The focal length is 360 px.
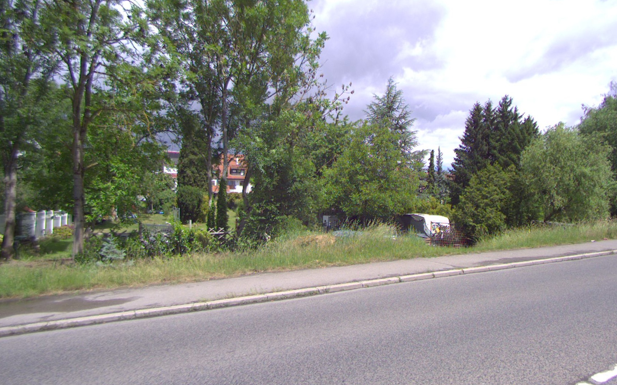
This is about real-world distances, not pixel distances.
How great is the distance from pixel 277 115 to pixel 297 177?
214cm

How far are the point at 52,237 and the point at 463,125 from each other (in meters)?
48.4

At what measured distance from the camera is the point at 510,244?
43.5 ft

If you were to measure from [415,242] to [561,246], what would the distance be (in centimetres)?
536

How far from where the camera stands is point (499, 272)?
8.18 meters

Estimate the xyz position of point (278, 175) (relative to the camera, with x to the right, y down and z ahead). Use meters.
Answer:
(-1.01, -0.53, 12.01)

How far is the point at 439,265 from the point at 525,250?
4598 mm

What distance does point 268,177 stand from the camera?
11.8 meters

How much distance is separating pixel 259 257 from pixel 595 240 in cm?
1429

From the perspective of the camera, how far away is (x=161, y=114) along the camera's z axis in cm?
2050

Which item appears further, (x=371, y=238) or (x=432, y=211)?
(x=432, y=211)

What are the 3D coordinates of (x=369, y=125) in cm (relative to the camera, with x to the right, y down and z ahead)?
(480, -504, 2829)

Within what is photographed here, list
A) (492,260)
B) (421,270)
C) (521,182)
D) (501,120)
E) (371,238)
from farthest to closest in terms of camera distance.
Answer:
1. (501,120)
2. (521,182)
3. (371,238)
4. (492,260)
5. (421,270)

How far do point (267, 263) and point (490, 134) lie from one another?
4734cm

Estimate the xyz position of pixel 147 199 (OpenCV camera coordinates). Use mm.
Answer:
(-25384, 1033, 57170)

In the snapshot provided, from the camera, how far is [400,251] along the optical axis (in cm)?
1074

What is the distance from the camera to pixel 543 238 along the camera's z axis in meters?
14.7

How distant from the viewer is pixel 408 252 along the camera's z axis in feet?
35.1

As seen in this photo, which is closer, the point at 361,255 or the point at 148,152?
the point at 361,255

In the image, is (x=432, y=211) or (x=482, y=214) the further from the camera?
(x=432, y=211)

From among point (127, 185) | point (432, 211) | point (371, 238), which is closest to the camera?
point (371, 238)

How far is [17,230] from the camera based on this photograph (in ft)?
68.1

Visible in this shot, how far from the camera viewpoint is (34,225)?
2449 cm
